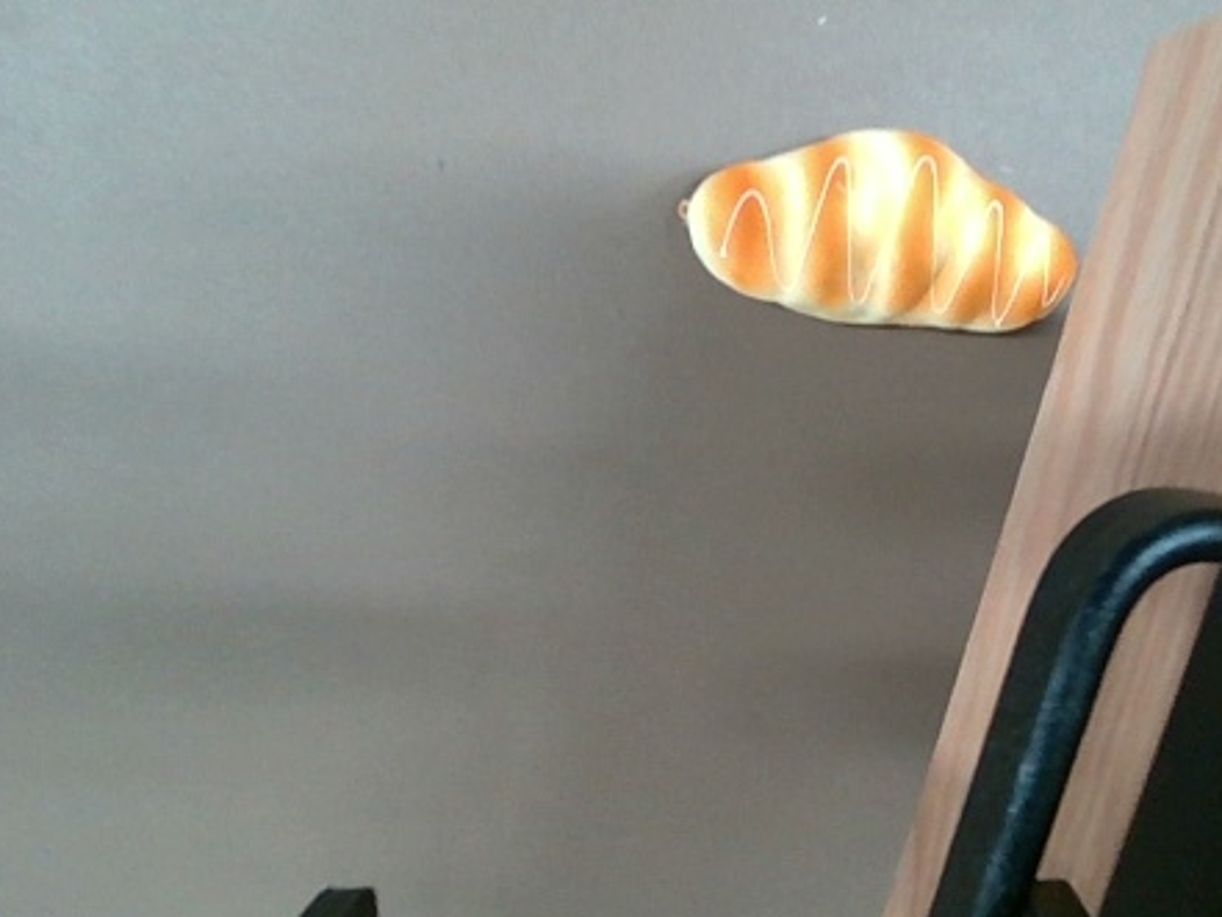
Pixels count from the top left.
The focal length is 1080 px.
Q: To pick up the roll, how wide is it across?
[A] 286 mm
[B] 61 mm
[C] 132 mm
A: B
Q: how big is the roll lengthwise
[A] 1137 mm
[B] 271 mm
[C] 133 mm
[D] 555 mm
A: C
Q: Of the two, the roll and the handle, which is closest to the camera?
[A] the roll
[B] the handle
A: B
